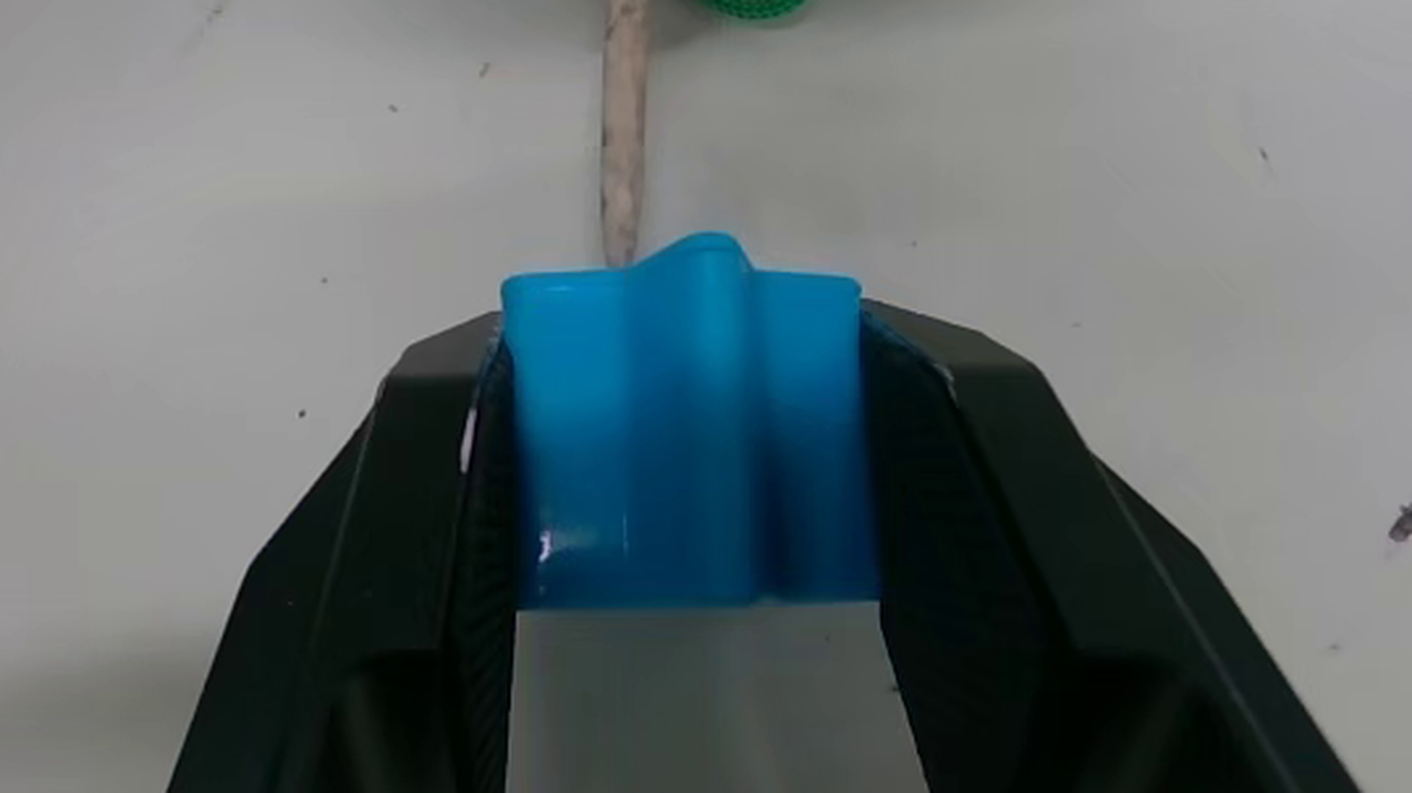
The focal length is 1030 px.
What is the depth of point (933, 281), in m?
0.117
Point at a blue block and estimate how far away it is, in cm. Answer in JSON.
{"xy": [687, 425], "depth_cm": 8.3}
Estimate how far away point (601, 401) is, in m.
0.086
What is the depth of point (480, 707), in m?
0.067
